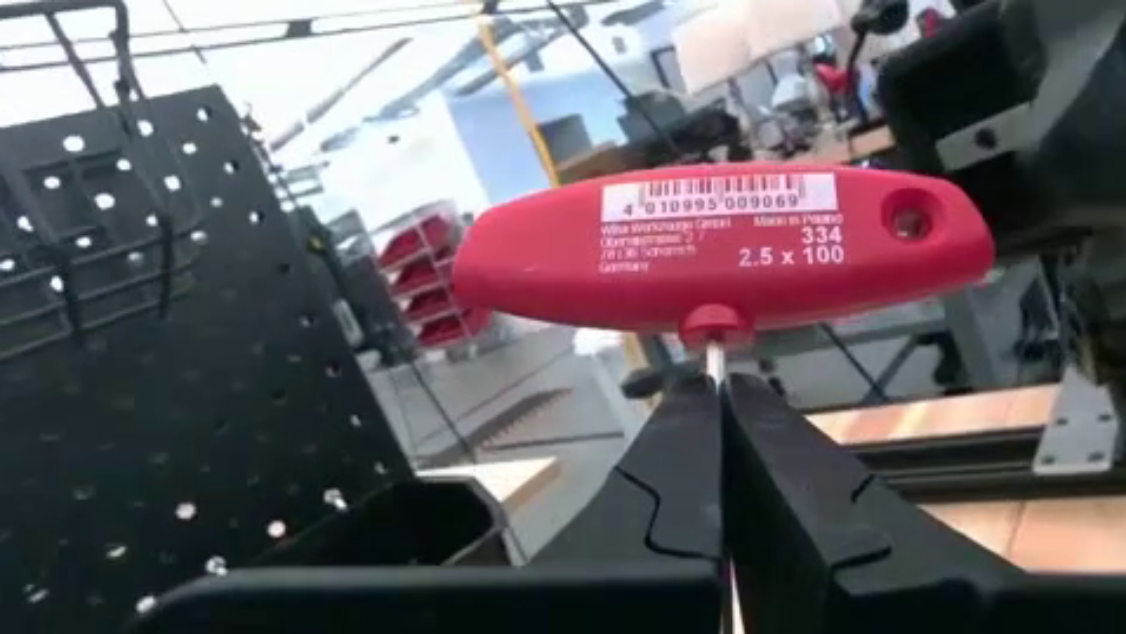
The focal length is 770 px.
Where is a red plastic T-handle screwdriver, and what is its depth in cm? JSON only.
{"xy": [722, 258], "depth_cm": 10.8}
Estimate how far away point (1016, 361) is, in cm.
218.2
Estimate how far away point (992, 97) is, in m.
0.20
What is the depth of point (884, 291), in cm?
10.8
